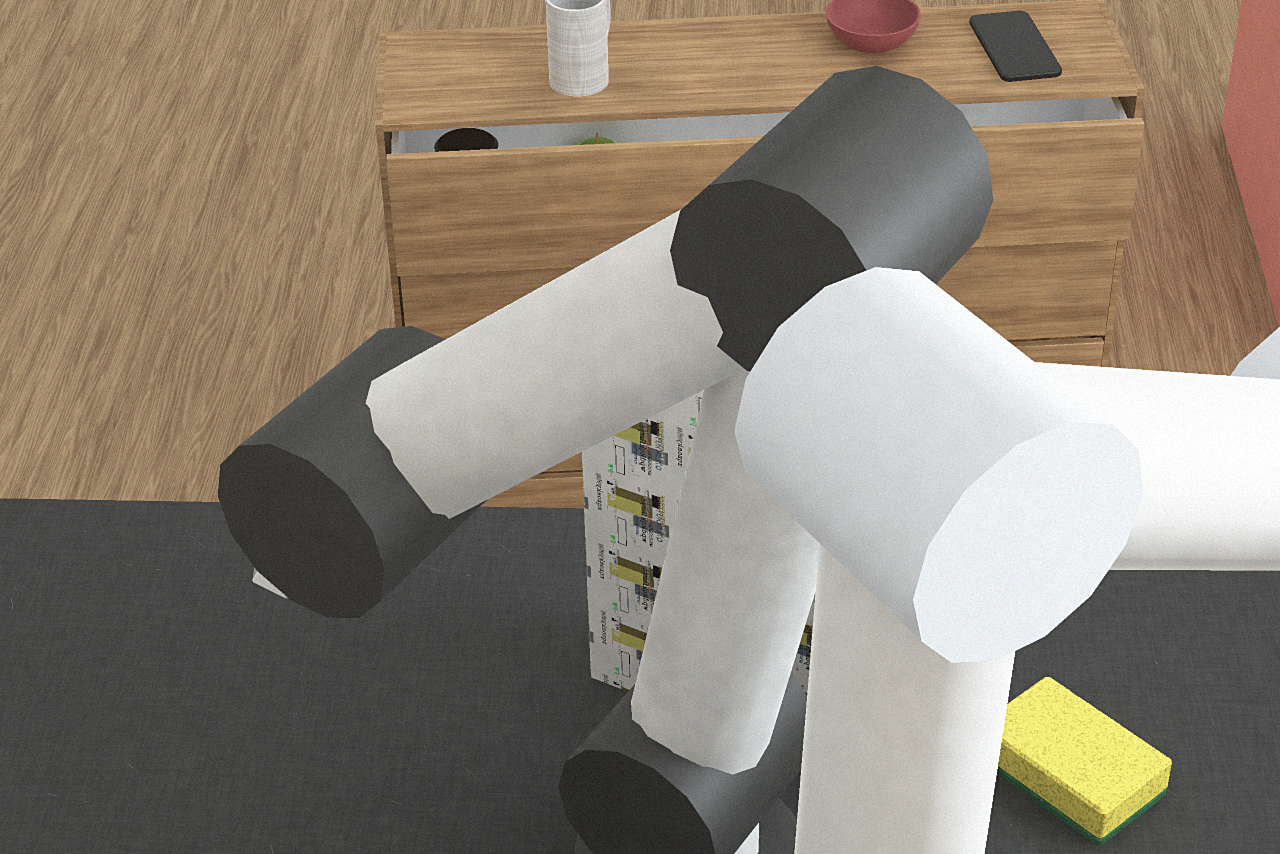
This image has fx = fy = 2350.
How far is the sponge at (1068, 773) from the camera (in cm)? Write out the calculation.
Actual size: about 7.2 cm
Opposite edges: (1045, 807), (1108, 718)
Apparent size = sqrt((1108 - 1045)^2 + (807 - 718)^2) = 109 px
Depth = focal length * actual size / apparent size = 2350 * 7.2 / 109 = 155.2 cm
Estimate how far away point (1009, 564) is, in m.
0.87
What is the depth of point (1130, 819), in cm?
147.6
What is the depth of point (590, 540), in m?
1.51
